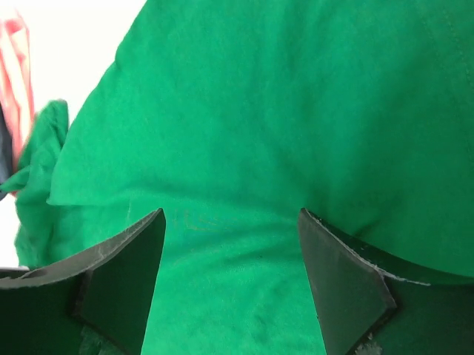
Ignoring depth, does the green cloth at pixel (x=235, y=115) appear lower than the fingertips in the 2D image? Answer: No
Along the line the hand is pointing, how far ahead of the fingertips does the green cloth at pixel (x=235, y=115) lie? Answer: Approximately 5.6cm
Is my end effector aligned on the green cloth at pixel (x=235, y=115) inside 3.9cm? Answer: Yes
